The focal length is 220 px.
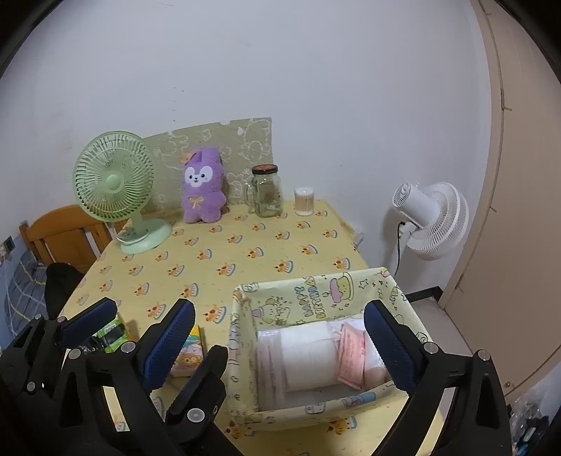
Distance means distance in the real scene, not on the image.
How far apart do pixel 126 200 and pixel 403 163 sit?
0.879 m

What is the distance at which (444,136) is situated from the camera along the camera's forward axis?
0.607 m

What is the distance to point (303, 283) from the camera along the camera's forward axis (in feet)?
0.819

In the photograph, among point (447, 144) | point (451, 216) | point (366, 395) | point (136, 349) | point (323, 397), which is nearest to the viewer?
point (136, 349)

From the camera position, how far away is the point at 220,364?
98mm

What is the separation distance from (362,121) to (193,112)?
1.757 ft

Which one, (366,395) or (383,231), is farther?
(383,231)

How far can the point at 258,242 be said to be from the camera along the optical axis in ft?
1.655

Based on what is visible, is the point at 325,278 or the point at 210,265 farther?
the point at 210,265

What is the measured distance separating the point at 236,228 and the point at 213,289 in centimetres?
22.7

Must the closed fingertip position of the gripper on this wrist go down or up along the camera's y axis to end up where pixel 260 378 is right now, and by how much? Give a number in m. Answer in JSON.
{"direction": "down", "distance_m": 0.117}

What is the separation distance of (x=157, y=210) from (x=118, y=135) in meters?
0.391

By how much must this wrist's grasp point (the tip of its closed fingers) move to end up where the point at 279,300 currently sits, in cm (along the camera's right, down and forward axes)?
(0.0, 3.5, 12.7)

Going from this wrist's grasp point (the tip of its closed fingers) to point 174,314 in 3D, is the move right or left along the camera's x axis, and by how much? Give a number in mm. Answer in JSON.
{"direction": "left", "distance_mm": 50}

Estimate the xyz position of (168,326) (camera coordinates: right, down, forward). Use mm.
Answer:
(-49, 37, 81)

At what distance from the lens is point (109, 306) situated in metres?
0.117

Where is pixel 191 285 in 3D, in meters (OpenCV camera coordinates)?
(-0.170, 0.084, 0.390)

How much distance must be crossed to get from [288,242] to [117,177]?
42.1 centimetres

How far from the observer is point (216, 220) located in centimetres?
61.3

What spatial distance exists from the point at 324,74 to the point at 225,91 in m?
0.305

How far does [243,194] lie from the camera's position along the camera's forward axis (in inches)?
27.47

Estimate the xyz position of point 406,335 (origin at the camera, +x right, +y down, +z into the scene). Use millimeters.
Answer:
(53, 39, 72)

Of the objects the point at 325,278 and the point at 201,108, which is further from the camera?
the point at 201,108

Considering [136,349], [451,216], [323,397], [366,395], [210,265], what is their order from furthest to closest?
[451,216]
[210,265]
[323,397]
[366,395]
[136,349]

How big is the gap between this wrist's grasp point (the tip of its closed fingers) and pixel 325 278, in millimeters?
134

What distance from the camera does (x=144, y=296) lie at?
0.361m

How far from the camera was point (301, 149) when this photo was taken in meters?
0.634
